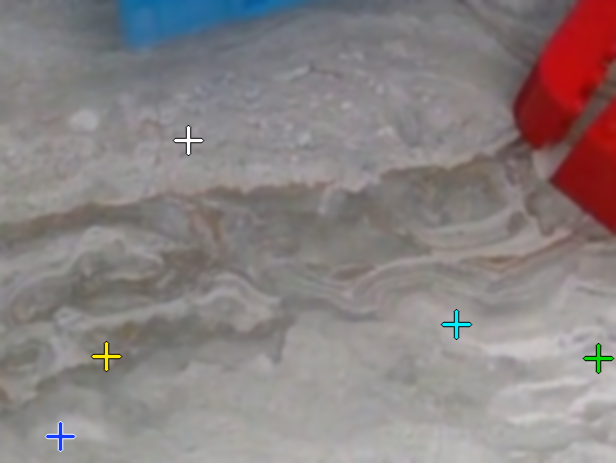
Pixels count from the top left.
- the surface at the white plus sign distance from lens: 33.6 centimetres
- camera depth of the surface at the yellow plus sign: 29.9 centimetres
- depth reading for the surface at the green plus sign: 31.6 centimetres
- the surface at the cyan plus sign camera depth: 31.6 centimetres
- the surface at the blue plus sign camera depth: 28.7 centimetres
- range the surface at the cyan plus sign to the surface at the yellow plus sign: 12.1 centimetres
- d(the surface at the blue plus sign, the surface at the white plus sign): 11.6 centimetres
